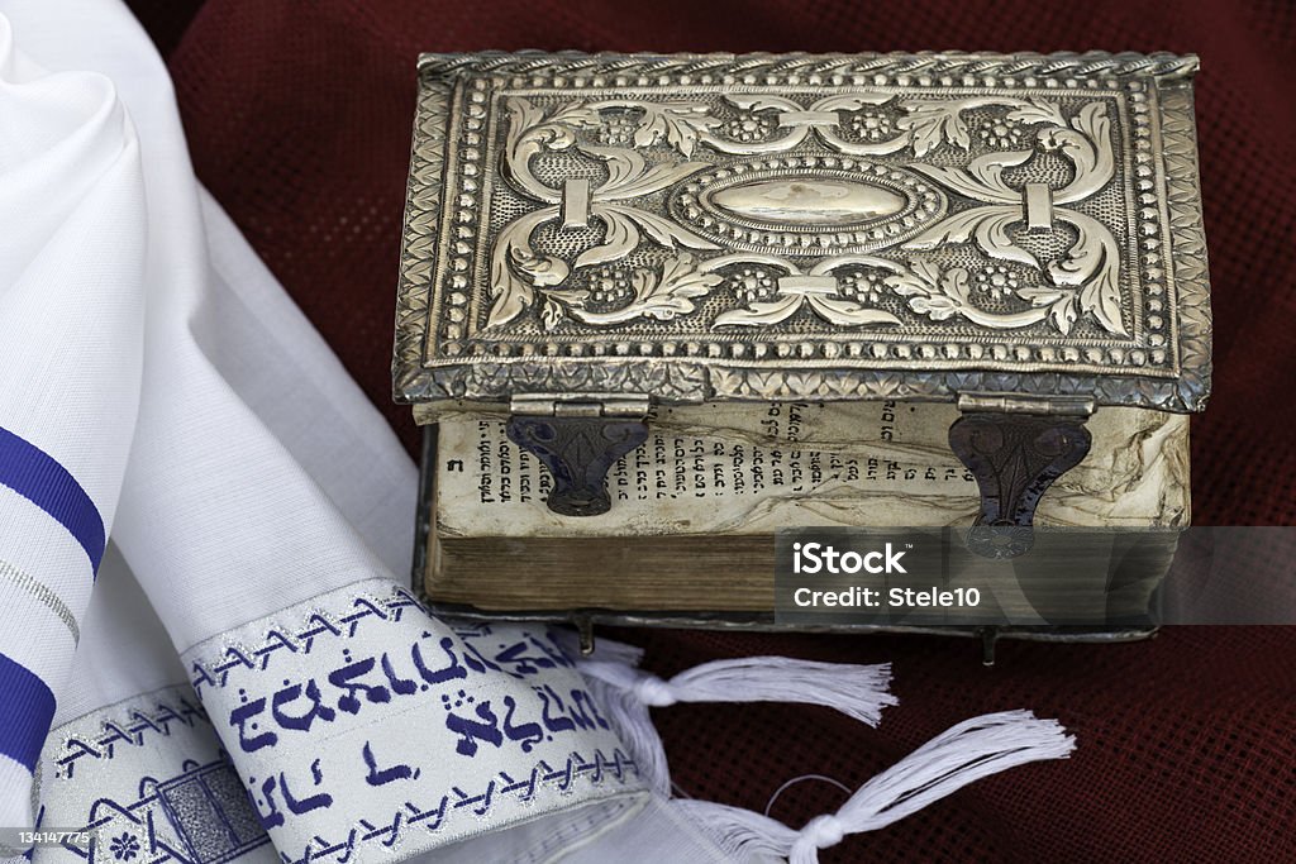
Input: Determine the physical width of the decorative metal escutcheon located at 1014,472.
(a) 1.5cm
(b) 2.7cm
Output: b
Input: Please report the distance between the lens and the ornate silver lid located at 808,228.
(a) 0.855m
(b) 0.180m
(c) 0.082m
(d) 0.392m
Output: d
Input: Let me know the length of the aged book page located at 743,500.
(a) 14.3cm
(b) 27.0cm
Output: a
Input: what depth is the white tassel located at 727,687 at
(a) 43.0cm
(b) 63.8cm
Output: a
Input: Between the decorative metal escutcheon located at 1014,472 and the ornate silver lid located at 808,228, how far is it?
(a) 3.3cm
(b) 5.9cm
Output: b
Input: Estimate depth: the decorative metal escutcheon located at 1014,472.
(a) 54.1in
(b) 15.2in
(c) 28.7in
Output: b
